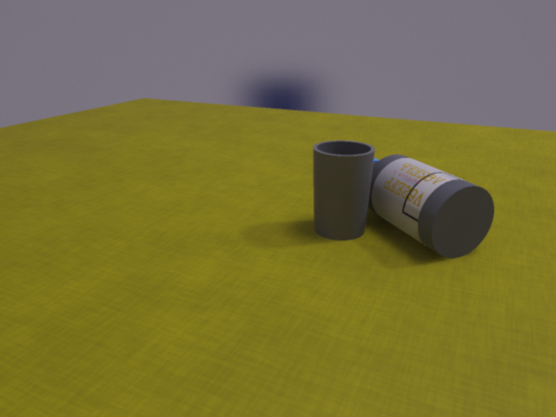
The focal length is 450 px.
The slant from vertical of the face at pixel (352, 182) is 2°.
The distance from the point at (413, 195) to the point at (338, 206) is 5.4 centimeters.
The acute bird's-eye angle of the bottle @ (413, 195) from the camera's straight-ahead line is 22°.
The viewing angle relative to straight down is 68°.
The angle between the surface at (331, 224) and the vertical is 3°.
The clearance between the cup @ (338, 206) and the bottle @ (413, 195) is 0.6 centimeters.
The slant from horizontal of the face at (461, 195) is 90°.
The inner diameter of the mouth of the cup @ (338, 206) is 4.1 centimeters.
